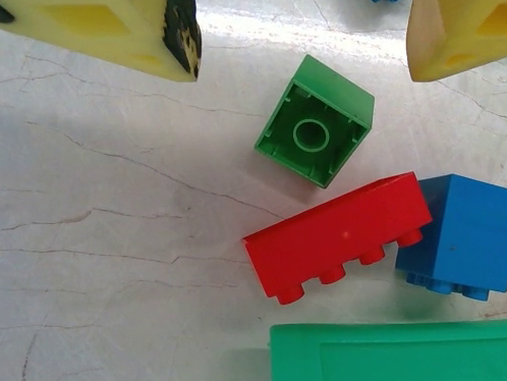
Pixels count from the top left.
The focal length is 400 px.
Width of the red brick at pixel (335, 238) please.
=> Around 2.1 cm.
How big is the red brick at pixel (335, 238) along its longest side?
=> Around 6.3 cm.
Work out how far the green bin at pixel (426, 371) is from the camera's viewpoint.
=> Around 12.9 cm.
